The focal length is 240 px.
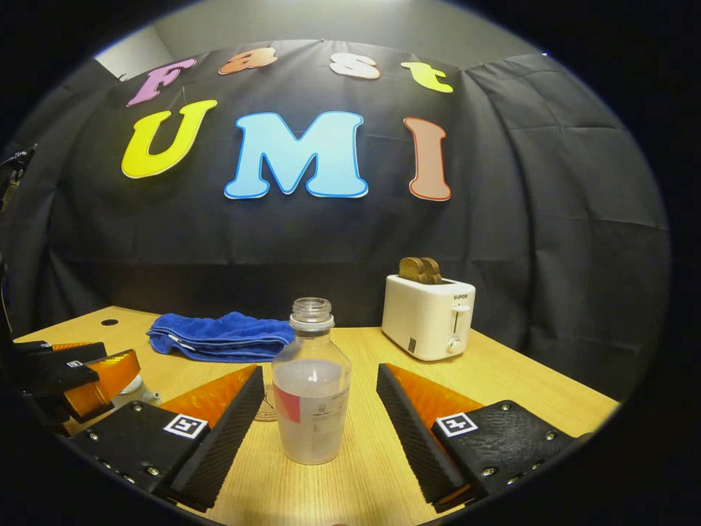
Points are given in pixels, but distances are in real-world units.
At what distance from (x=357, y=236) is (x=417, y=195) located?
0.681 ft

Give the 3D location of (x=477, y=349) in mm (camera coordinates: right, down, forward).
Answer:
(289, 211, 432)

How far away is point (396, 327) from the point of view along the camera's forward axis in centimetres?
48.9

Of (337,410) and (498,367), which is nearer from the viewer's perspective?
(337,410)

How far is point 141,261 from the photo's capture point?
1.577ft

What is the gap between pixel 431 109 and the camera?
577 mm

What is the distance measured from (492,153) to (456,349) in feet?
2.309

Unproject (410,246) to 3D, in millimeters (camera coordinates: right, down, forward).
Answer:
(157, -48, 592)

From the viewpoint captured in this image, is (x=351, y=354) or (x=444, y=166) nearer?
(x=351, y=354)

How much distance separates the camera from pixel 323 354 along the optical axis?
149mm

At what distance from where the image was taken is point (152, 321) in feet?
1.528

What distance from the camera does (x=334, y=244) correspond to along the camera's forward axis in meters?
0.563

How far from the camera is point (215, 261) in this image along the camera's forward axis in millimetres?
523

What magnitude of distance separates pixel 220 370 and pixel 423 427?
0.378 m

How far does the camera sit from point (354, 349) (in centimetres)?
46.5

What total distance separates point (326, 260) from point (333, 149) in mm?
327

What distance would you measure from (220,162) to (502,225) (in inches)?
33.10

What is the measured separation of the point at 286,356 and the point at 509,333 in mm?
797

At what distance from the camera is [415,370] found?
14.59 inches

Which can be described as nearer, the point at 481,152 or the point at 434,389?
the point at 434,389

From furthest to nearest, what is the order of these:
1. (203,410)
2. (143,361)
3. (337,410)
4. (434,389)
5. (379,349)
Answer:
(379,349)
(143,361)
(337,410)
(434,389)
(203,410)

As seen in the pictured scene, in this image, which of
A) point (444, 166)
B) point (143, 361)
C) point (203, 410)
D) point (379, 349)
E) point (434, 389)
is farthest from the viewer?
point (444, 166)

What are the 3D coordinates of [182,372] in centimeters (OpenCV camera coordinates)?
(-27.7, 21.3, 27.9)
